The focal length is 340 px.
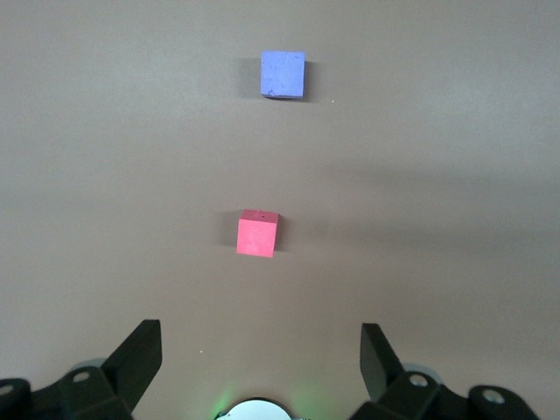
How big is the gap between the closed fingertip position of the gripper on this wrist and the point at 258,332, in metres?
0.52

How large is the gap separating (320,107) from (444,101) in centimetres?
19.6

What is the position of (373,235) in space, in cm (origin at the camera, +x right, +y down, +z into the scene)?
(15.9, 3.9, 59.8)

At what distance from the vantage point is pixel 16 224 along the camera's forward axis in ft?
2.01

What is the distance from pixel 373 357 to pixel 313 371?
0.61 meters

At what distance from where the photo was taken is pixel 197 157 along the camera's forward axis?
0.57 meters

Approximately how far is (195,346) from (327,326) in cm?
26.5

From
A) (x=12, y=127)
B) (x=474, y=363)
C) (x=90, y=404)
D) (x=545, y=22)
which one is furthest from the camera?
(x=474, y=363)

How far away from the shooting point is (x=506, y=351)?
0.65 m

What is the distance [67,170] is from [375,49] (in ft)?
1.80

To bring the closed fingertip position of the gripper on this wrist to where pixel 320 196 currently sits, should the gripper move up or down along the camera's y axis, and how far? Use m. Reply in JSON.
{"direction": "up", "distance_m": 0.092}

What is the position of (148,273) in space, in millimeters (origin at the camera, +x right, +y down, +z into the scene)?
(-251, 111, 631)

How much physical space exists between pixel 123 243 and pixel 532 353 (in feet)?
2.64

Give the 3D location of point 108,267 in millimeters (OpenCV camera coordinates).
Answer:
(-326, 100, 630)

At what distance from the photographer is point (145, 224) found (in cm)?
60.5

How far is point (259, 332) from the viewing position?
65.8 cm

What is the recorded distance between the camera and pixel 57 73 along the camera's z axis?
541mm

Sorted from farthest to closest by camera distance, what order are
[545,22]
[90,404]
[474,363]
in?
[474,363]
[545,22]
[90,404]

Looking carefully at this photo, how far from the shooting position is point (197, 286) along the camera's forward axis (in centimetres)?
63.5

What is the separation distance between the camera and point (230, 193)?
58.6 cm

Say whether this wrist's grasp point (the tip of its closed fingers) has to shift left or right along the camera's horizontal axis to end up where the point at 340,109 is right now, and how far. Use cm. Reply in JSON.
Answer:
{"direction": "right", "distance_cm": 10.4}

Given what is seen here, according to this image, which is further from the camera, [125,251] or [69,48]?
[125,251]

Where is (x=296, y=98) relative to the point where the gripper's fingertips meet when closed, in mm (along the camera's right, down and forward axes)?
(31, -242, 363)

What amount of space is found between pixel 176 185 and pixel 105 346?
0.37 m

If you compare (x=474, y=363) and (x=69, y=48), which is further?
(x=474, y=363)

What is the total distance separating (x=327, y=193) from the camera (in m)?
0.58

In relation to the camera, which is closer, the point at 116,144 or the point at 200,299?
the point at 116,144
